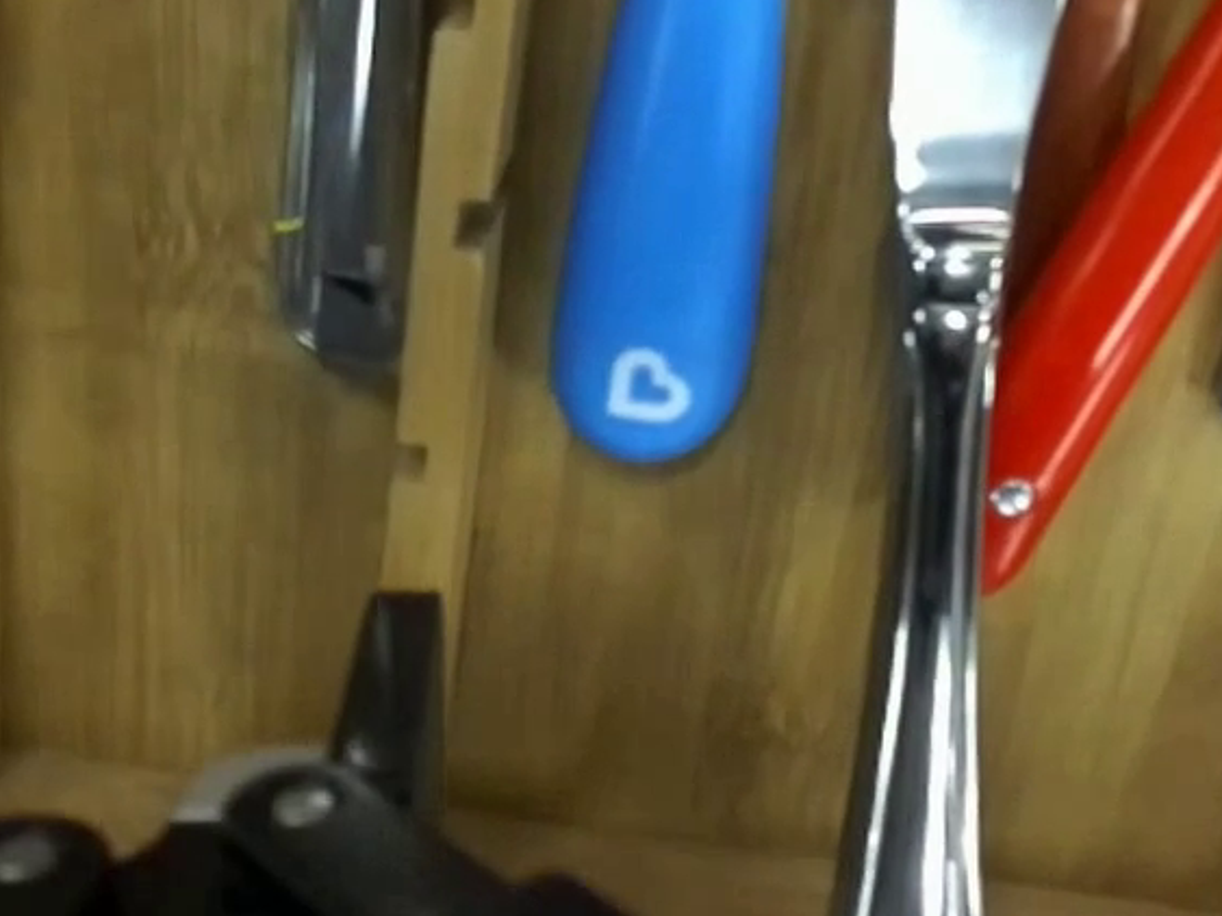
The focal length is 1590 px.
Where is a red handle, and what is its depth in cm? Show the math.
Position in the image: (1092, 320)
Edge pixels: (1086, 207), (1198, 276)
Size in pixels = √((1198 - 1086)² + (276 - 207)²) = 132 px
True size ≈ 1.5 cm
Depth = focal length · true size / size in pixels = 1590 · 1.5 / 132 = 18.1 cm
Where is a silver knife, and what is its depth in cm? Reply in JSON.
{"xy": [908, 851], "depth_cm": 18.7}
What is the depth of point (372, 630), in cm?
14.5
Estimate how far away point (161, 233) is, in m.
0.198
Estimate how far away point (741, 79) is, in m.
0.174
